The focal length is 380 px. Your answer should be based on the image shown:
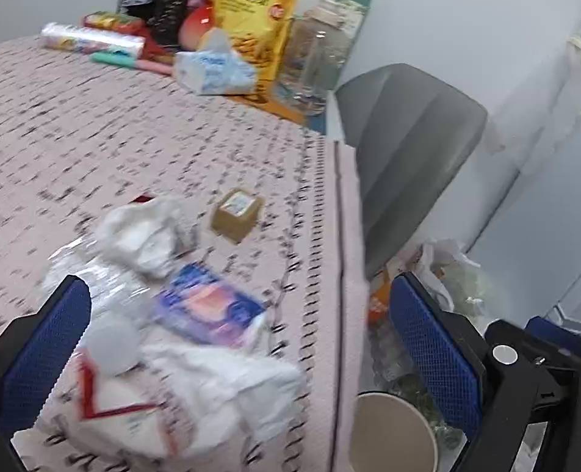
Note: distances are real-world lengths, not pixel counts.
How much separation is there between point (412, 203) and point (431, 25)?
1.821 ft

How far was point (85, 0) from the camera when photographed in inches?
36.08

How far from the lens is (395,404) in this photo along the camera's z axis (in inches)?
26.02

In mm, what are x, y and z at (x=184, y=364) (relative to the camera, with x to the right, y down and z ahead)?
(-59, 77, 206)

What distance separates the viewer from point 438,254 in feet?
3.987

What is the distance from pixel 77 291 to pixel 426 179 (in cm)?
79.3

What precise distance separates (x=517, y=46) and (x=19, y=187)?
1.282 meters

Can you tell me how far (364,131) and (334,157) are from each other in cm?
47.2

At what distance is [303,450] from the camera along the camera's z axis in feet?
0.702

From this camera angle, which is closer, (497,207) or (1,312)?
(1,312)

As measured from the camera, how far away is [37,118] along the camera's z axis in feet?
1.168

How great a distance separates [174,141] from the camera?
43.8 cm

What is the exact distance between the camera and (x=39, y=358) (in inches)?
2.92

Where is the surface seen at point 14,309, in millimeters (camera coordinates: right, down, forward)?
(-176, 57, 195)

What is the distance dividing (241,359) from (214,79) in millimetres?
518

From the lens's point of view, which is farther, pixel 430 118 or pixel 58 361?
pixel 430 118

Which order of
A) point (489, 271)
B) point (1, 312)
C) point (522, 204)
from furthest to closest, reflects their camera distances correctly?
1. point (489, 271)
2. point (522, 204)
3. point (1, 312)

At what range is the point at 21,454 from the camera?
0.443 feet

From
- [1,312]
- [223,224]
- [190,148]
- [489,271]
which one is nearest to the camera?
[1,312]

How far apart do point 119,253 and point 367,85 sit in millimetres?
950

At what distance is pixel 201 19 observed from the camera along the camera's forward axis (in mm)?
715

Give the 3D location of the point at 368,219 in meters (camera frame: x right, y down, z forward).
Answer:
(0.208, -0.040, 0.982)

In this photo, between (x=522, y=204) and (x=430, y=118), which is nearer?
(x=430, y=118)
